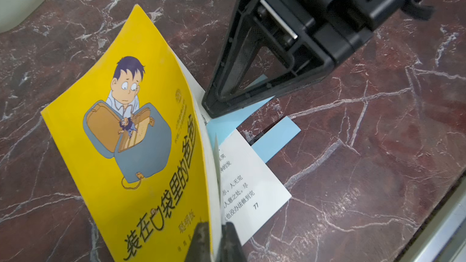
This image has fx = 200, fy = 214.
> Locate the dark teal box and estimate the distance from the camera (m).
I can't see the dark teal box here.
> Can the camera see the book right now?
yes
